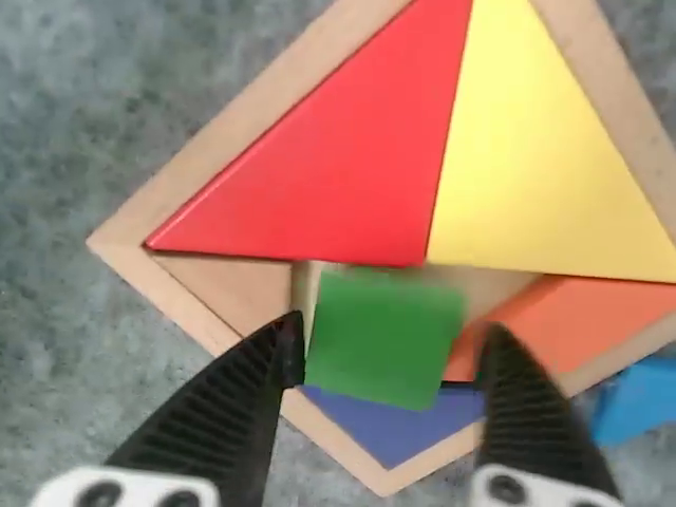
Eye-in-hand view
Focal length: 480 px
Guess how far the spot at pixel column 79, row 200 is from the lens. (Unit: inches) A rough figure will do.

Roughly 5 in.

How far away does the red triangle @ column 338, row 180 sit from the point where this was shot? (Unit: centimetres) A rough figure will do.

Maybe 11 cm.

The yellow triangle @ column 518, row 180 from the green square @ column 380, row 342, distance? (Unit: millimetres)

Estimated: 52 mm.

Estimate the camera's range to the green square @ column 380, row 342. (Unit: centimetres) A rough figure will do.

Roughly 13 cm from the viewpoint.

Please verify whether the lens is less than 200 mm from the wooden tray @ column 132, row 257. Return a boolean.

True

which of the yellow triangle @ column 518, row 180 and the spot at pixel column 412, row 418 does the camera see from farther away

The spot at pixel column 412, row 418 sits farther back.

